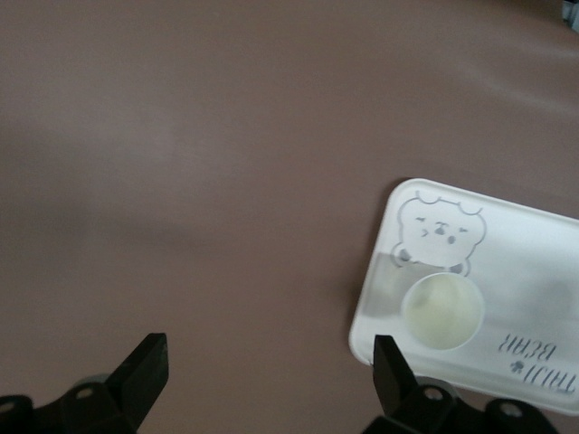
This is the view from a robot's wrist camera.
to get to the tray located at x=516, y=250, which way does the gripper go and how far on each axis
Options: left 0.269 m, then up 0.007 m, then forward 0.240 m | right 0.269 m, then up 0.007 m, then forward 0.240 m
right 0.269 m, then up 0.007 m, then forward 0.240 m
